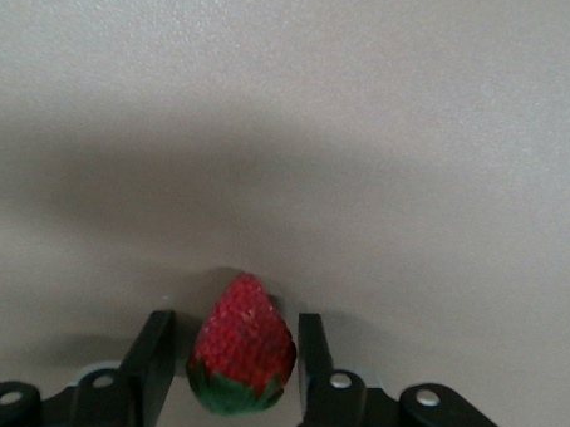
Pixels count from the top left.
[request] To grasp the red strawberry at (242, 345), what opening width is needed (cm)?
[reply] 2.9 centimetres
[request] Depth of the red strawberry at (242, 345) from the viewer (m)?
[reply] 0.133 metres
